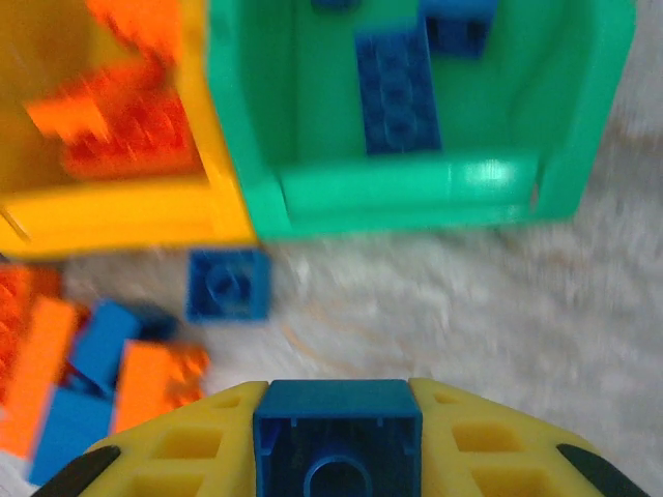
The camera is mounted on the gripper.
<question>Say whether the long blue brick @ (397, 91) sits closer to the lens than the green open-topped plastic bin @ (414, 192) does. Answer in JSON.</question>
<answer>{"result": false}</answer>
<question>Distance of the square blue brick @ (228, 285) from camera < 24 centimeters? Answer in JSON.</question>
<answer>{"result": true}</answer>
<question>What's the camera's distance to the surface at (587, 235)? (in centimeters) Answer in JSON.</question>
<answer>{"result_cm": 17.1}</answer>
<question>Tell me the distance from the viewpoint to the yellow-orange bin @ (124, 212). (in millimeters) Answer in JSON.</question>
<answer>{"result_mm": 163}</answer>
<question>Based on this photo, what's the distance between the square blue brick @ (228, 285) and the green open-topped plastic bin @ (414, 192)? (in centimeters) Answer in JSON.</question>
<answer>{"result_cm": 8.8}</answer>
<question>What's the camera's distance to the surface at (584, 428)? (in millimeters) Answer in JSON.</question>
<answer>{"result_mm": 159}</answer>
